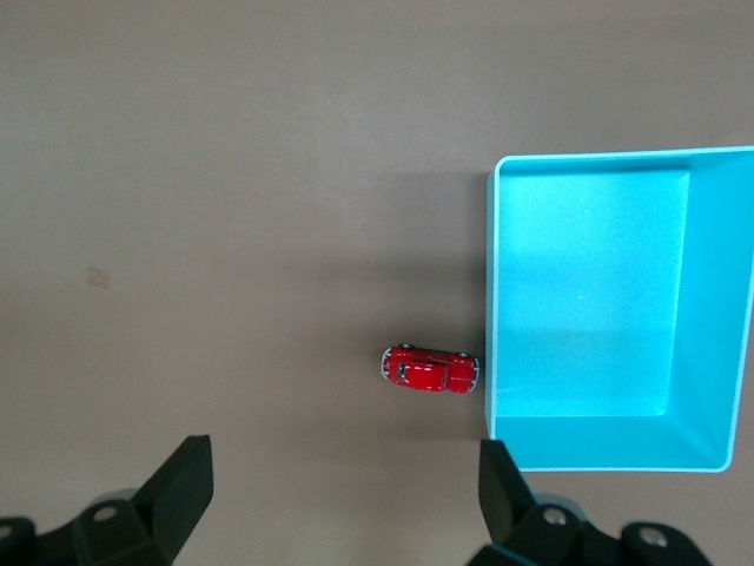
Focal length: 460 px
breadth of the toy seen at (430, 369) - 4.6 centimetres
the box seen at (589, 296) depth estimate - 52.9 centimetres
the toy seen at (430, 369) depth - 51.7 centimetres
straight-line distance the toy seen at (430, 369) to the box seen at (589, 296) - 20.5 centimetres
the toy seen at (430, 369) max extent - 11.4 centimetres
